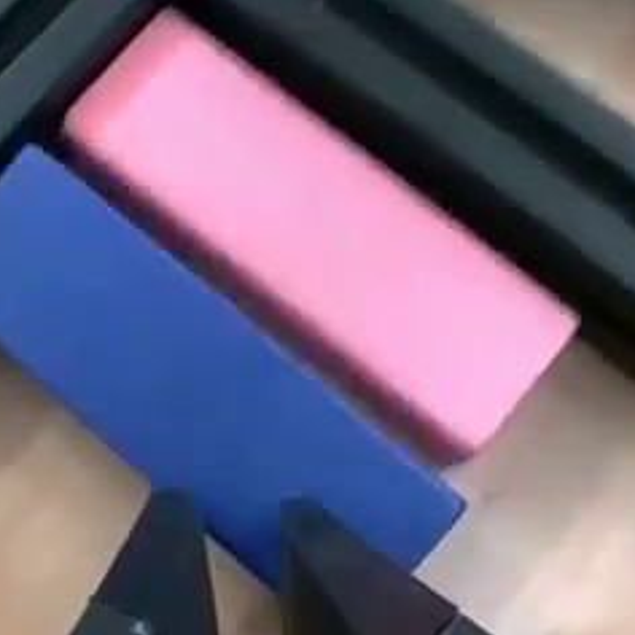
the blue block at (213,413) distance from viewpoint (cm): 10.9
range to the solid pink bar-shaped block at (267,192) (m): 0.118
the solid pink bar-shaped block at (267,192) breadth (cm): 2.5
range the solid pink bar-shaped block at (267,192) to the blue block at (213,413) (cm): 3.2
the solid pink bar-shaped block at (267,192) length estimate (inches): 2.8
